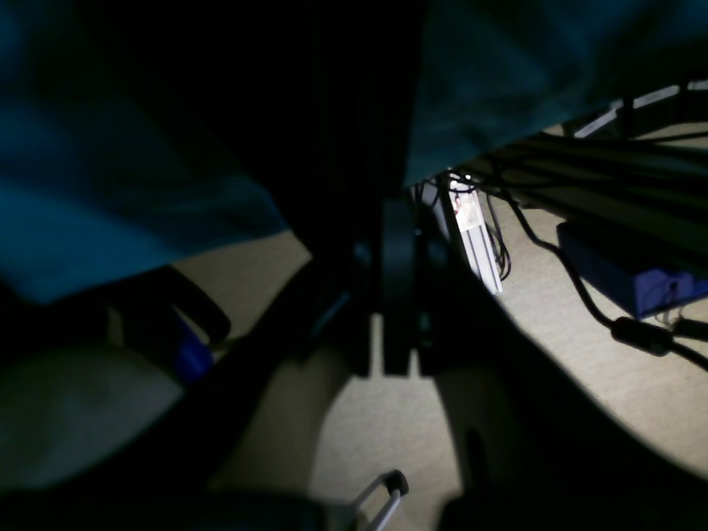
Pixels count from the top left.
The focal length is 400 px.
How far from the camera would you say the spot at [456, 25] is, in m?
Somewhere near 0.145 meters.
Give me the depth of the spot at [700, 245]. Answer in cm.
About 21.9 centimeters from the camera.
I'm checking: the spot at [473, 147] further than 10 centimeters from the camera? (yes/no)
Yes.
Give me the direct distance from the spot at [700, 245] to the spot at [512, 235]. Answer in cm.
77.5 centimeters or so.
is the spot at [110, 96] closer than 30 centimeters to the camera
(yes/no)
Yes.
